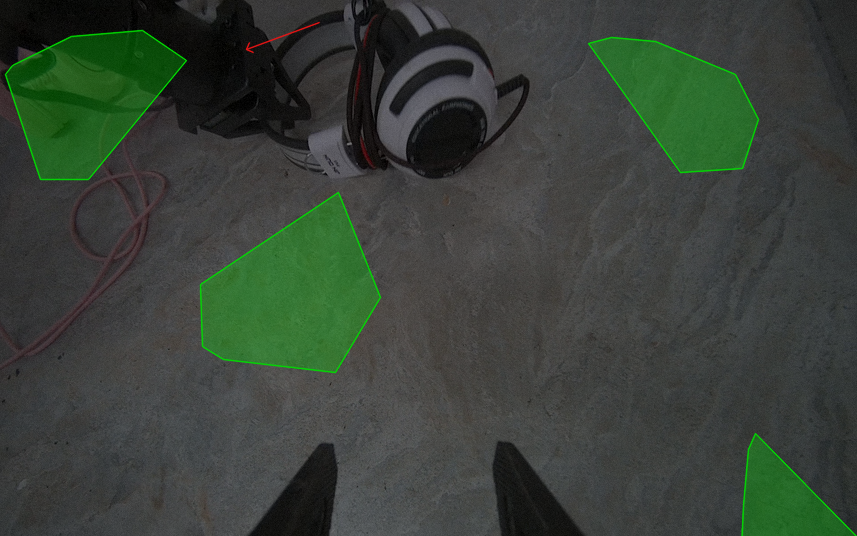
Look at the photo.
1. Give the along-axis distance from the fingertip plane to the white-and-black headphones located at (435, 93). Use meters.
0.178 m
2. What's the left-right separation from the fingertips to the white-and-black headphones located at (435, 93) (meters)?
right: 0.018 m
